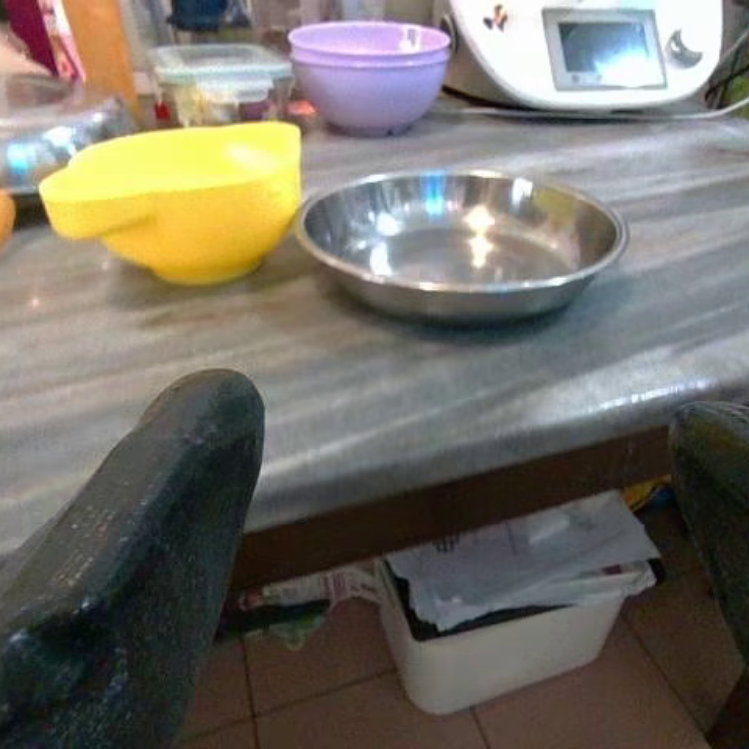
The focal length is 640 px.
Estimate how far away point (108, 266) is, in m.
0.328
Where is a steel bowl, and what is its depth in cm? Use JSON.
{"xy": [459, 237], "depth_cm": 35.1}
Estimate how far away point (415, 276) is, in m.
0.321
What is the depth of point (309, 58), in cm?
51.1
